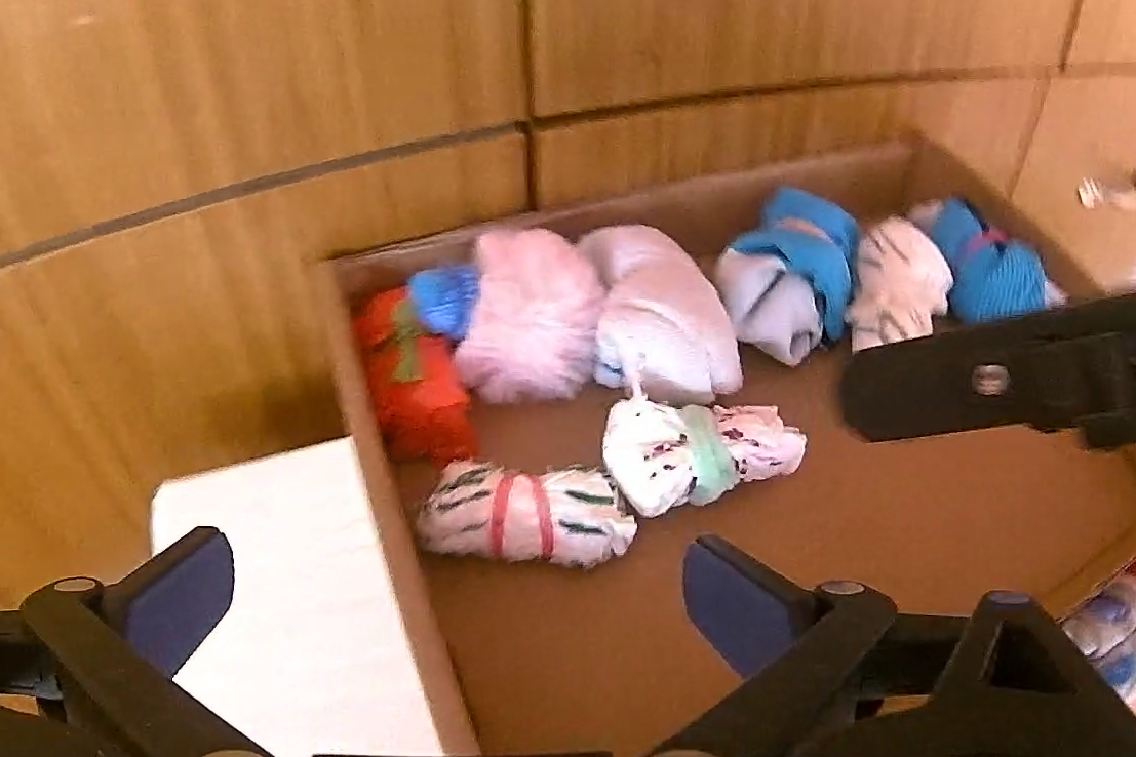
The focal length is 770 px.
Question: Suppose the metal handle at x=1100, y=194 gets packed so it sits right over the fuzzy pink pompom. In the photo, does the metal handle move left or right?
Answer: left

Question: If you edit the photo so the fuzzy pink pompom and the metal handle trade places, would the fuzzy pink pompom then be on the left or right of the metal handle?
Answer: right

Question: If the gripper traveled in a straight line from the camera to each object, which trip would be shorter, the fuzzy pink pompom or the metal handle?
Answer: the fuzzy pink pompom

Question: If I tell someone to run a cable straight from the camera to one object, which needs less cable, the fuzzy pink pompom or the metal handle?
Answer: the fuzzy pink pompom

